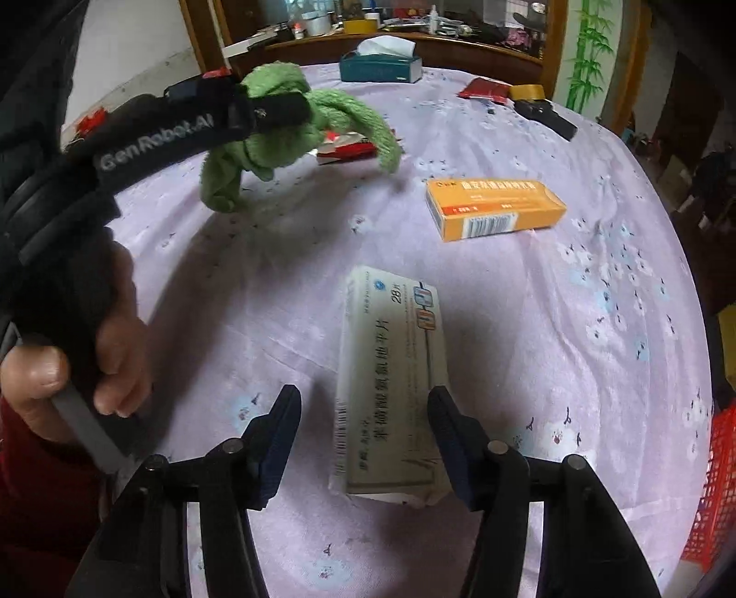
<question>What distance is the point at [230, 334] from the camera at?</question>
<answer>16.9 centimeters</answer>
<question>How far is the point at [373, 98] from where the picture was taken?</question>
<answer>34.7 centimeters</answer>
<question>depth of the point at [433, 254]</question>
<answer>18.6 centimeters</answer>
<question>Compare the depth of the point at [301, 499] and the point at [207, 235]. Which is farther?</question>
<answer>the point at [207, 235]</answer>
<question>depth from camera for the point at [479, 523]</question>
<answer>10.5 centimeters</answer>
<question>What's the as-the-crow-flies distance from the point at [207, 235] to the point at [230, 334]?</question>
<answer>11.2 centimeters</answer>
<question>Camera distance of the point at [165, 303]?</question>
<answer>18.7 centimeters</answer>
